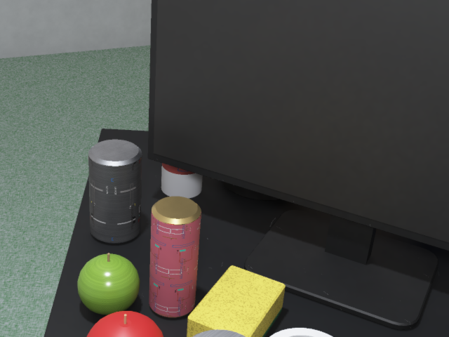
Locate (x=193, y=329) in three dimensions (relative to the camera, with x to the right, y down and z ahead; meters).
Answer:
(-0.032, 0.170, 0.753)

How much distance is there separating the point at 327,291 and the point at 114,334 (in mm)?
290

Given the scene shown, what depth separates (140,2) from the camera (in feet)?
11.444

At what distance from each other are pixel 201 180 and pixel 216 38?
0.258 m

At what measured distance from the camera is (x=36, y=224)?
2173mm

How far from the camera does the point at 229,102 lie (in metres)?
0.879

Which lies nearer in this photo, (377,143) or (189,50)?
(377,143)

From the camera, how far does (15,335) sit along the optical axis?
5.754ft

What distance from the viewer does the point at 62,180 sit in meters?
2.410

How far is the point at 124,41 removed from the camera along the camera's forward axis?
3548 millimetres

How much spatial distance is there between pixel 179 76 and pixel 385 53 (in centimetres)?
26.3

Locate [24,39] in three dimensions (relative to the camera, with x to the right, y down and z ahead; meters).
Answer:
(-0.934, -0.600, 3.323)

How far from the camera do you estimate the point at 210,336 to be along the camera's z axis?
0.625 m

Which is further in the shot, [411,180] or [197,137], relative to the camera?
[197,137]

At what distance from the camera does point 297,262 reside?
0.898 meters

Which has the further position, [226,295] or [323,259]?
[323,259]

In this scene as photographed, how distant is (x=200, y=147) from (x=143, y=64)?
252.9 cm
